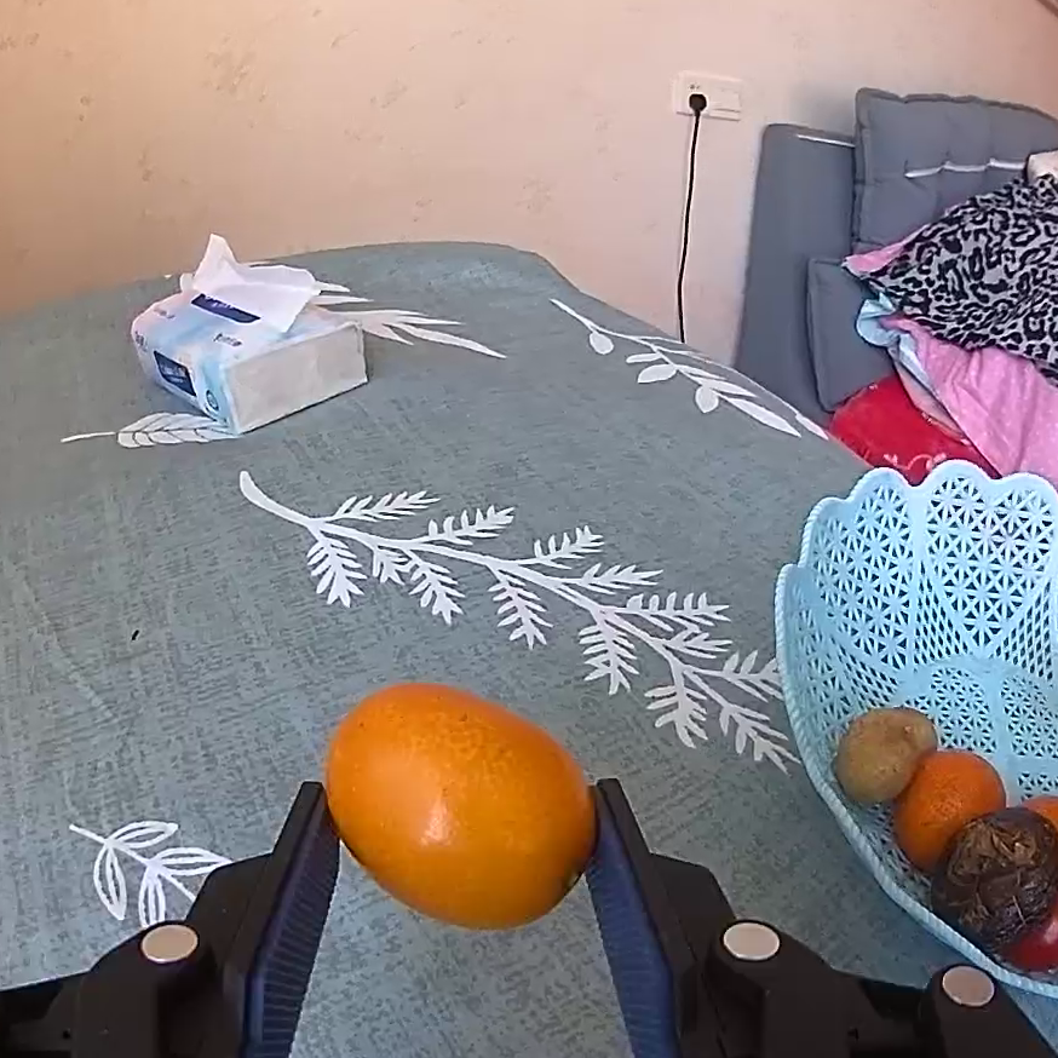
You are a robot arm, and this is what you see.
If a detector's box slid from the tomato seen at [1048, 944] onto the orange fruit seen at [464, 808] by mistake, did it slide right or left?
left
Should I advise someone starting from the tomato seen at [1048, 944] to search to the left in the image for the orange fruit seen at [464, 808]?
yes
